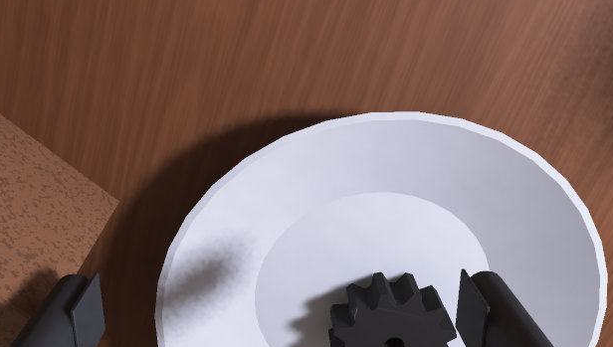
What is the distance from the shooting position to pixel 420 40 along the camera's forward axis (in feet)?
0.736

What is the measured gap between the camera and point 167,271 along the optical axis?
228 mm

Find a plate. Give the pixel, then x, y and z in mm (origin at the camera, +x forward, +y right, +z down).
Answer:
(349, 229), at (249, 19, 24)

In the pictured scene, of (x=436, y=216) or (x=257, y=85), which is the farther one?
(x=436, y=216)

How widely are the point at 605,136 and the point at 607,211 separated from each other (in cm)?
3.6

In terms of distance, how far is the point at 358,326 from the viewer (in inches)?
9.73

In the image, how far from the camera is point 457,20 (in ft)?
0.729

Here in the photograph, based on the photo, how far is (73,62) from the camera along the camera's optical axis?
0.721ft

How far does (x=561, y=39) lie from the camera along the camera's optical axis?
22.7 centimetres

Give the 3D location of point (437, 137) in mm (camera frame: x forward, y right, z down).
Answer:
(217, 49, -13)

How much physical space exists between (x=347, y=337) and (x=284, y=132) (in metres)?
0.093

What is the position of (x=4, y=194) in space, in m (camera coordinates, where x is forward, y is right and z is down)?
(0.191, -0.103, 0.007)

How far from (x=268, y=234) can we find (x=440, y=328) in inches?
3.36

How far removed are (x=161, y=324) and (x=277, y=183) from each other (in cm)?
7.8

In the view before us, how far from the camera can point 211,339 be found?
0.255m

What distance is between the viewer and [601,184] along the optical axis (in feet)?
0.826

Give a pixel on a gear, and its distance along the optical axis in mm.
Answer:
(384, 321), 247 mm
